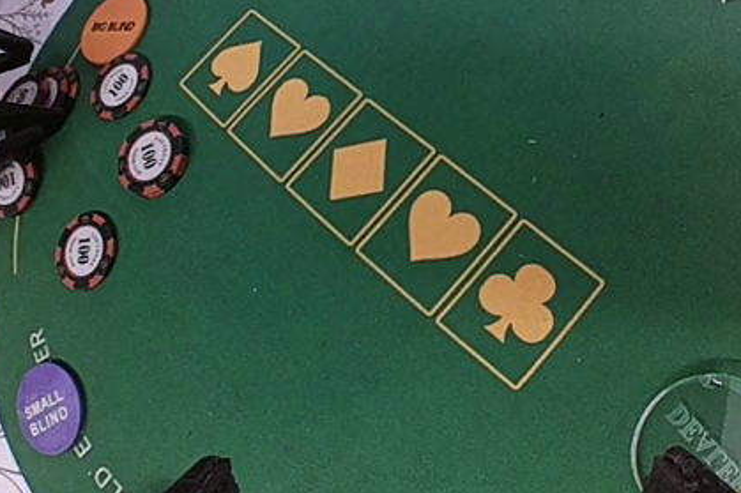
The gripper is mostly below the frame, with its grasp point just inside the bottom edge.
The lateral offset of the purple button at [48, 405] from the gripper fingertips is one hundred ninety-one millimetres to the left.
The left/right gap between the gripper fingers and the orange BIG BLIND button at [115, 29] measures one hundred eighty-seven millimetres to the left.
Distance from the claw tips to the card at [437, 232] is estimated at one hundred fifty-seven millimetres.
